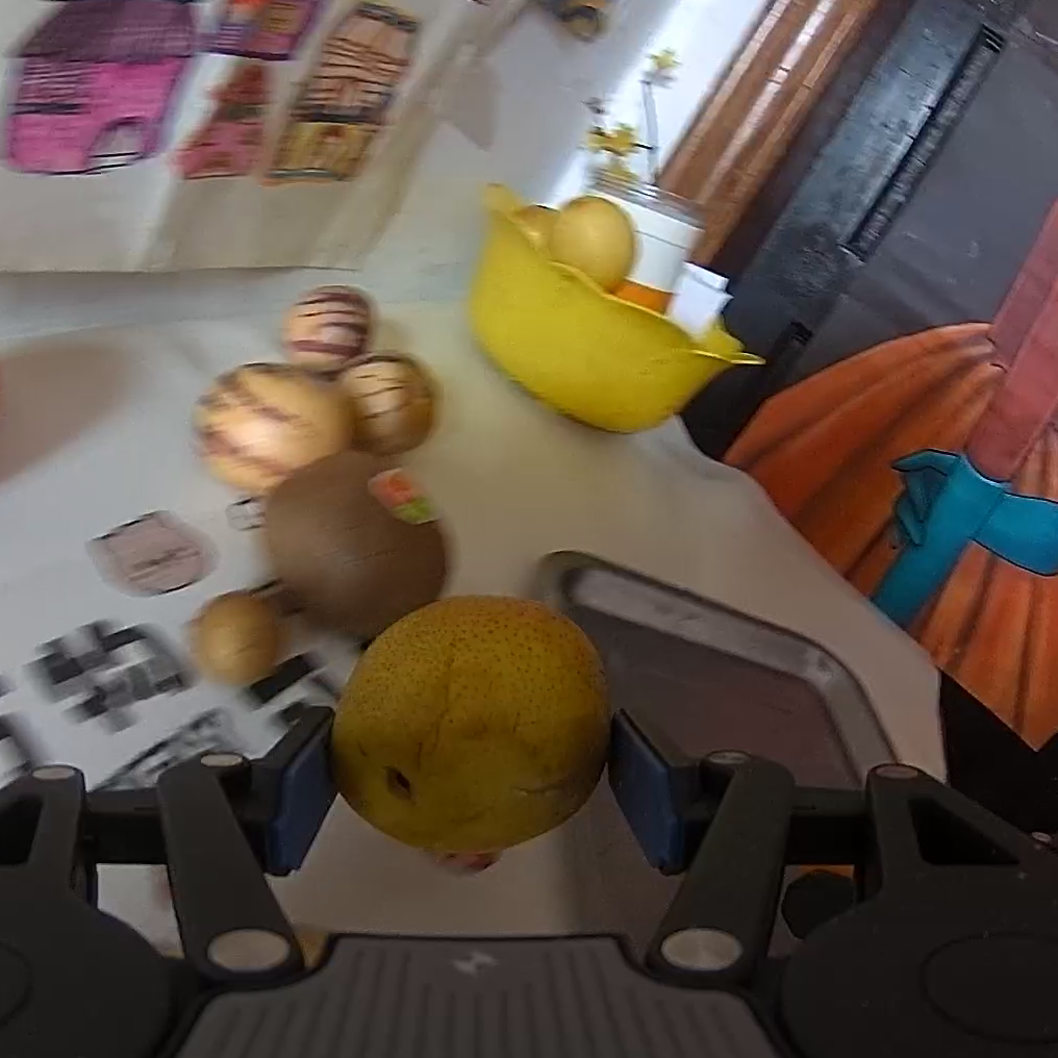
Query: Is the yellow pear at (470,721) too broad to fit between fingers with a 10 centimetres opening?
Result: no
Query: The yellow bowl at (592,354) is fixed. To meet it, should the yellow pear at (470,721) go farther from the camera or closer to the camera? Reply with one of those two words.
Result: farther
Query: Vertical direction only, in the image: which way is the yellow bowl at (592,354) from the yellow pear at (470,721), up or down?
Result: up
